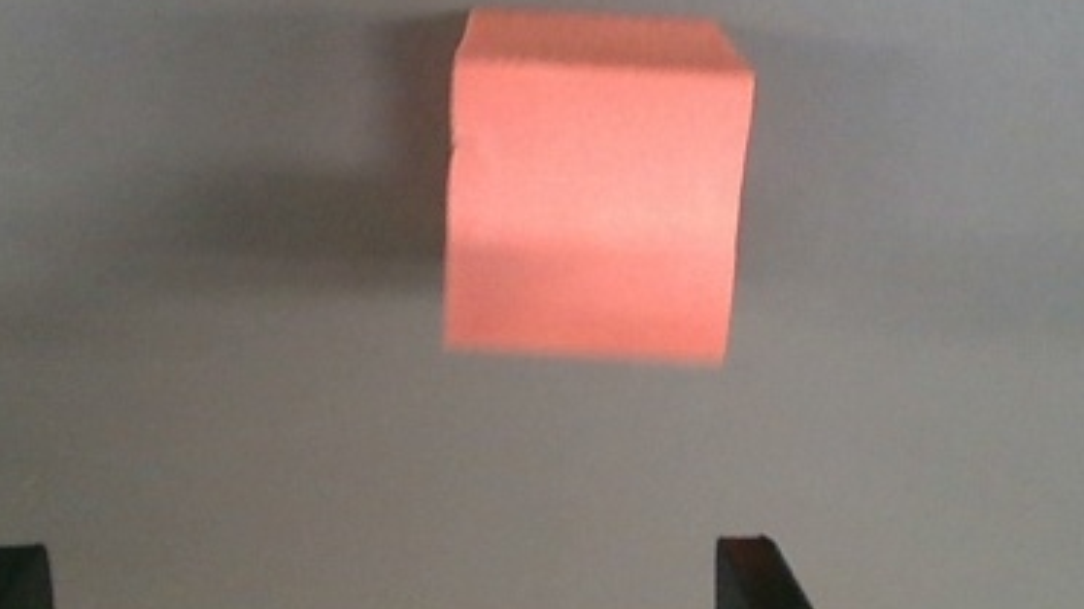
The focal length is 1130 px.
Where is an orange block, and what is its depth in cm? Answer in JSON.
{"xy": [601, 126], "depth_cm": 23.1}
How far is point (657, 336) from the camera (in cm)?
24.2
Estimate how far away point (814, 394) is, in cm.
30.9
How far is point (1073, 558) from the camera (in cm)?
32.1
